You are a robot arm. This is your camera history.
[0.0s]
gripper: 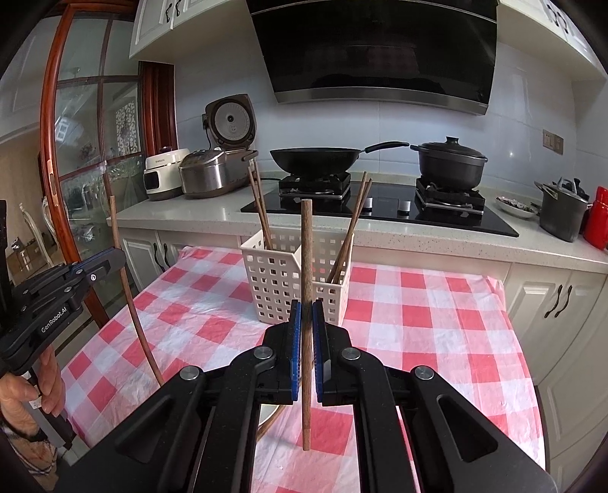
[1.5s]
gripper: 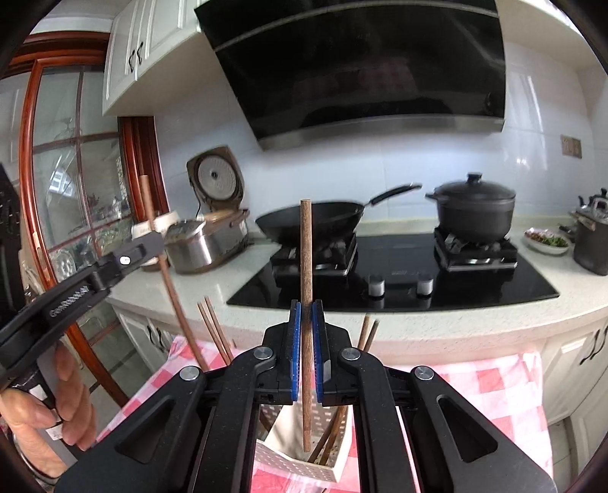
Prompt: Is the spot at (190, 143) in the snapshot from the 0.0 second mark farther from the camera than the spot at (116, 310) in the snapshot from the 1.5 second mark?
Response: yes

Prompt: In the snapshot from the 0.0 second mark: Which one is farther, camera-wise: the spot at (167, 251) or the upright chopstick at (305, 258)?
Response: the spot at (167, 251)

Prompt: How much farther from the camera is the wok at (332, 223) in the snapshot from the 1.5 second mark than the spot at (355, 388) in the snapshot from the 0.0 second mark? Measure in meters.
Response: 0.475 m

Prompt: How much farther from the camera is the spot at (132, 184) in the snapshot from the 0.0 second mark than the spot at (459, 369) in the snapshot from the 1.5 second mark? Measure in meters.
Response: 0.874 m

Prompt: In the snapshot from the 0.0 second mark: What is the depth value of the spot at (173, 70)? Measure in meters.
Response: 0.965 m

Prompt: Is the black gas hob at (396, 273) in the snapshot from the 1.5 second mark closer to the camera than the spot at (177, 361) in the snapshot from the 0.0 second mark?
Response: no

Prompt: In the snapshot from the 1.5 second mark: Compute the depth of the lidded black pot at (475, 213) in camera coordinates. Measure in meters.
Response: 0.422 m

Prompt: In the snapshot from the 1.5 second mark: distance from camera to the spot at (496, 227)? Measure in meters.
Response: 0.413 m

